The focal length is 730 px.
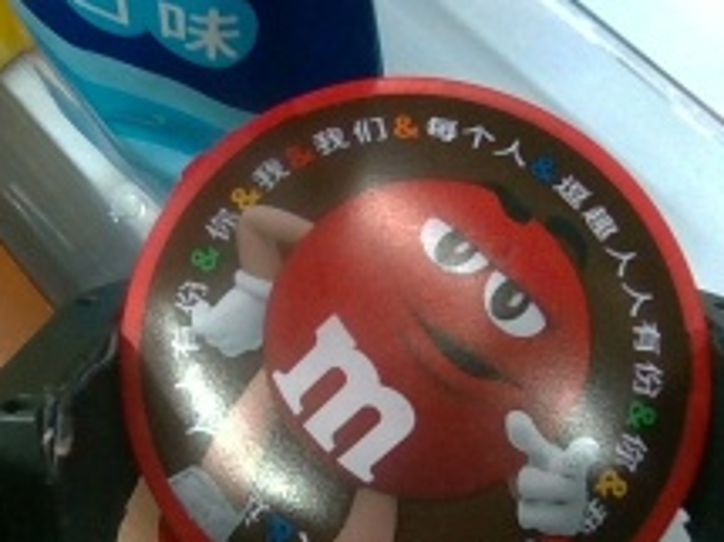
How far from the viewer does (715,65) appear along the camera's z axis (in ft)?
0.727

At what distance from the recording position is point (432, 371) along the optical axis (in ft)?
0.264

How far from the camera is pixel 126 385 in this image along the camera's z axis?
8.0 centimetres

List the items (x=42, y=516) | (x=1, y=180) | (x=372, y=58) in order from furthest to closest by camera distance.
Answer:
1. (x=1, y=180)
2. (x=372, y=58)
3. (x=42, y=516)

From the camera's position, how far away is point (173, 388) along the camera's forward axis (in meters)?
0.080

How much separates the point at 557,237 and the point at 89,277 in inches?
5.73

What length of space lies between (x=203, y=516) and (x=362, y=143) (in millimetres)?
45

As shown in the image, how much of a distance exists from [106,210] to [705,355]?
162mm

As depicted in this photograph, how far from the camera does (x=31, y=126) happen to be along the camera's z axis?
0.207 metres

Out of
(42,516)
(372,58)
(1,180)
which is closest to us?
(42,516)

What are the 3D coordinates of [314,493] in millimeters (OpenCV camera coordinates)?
(-5, 24, 78)

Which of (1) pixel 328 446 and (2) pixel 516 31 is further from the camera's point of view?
(2) pixel 516 31

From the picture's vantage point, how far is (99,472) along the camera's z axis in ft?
0.245

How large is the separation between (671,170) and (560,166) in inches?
5.56

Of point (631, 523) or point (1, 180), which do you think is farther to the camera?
point (1, 180)

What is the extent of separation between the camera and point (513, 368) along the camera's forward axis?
0.081m

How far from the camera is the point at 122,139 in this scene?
14.4 centimetres

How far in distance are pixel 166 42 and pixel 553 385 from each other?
0.069m

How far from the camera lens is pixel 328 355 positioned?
8.1 cm

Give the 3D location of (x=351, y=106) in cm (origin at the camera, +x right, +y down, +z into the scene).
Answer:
(-0.1, -1.9, 8.6)

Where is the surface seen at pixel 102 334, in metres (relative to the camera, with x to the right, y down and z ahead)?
(-0.029, 0.007, 0.080)

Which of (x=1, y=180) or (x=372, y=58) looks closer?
(x=372, y=58)

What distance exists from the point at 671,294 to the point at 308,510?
0.152ft
